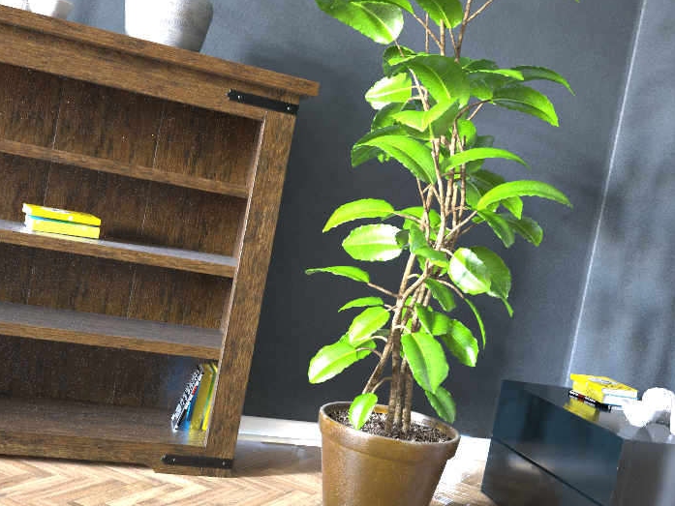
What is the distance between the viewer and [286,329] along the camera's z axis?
9.73ft

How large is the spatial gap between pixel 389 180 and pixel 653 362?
1.10 m

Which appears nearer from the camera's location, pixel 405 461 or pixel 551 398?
pixel 405 461

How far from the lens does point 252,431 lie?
2959 millimetres

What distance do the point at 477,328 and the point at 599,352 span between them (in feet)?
1.53

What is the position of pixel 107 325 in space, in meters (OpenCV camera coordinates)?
(-0.67, 0.21, 2.55)

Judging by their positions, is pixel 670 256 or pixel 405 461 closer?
pixel 405 461

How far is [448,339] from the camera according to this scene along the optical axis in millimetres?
2307

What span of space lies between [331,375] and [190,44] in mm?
1034

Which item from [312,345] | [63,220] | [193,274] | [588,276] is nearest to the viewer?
[63,220]

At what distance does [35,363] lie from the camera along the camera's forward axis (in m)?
2.69

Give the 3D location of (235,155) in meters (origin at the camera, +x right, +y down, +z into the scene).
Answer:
(-0.33, -0.32, 2.81)

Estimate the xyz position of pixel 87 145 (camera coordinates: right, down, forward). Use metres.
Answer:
(-0.76, -0.33, 2.67)

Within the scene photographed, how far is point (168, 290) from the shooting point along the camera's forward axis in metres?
2.79

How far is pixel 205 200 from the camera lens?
280 centimetres

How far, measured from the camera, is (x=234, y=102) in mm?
2413

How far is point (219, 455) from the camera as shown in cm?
250

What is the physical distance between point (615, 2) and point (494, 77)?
3.57 ft

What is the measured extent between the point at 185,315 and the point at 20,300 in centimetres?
50

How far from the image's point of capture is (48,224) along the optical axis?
96.7 inches

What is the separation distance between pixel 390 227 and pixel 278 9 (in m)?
0.88

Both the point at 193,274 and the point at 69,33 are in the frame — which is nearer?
the point at 69,33

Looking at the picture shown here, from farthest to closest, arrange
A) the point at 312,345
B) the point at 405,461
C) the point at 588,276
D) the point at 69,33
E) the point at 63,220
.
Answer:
the point at 588,276, the point at 312,345, the point at 63,220, the point at 69,33, the point at 405,461
